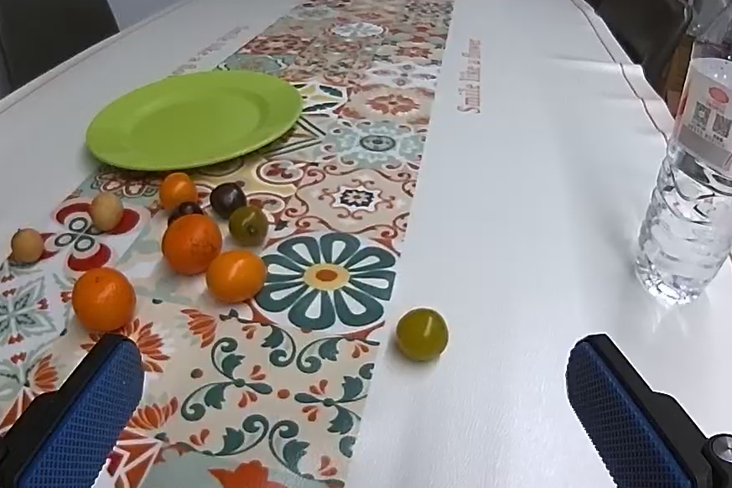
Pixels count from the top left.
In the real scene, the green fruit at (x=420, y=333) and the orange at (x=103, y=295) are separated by 18.2 cm, point to point.
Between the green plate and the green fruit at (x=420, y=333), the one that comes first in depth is the green fruit.
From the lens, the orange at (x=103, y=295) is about 27.1 cm away.
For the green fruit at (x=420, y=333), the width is 2.8 cm.
